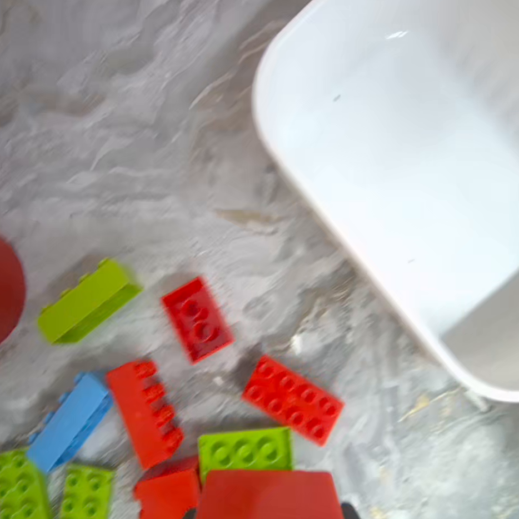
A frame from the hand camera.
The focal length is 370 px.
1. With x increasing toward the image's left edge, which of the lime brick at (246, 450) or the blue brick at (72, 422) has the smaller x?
the lime brick
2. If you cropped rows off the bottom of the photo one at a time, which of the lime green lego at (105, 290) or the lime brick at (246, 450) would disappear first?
the lime brick
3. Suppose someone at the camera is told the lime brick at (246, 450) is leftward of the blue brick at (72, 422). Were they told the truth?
no
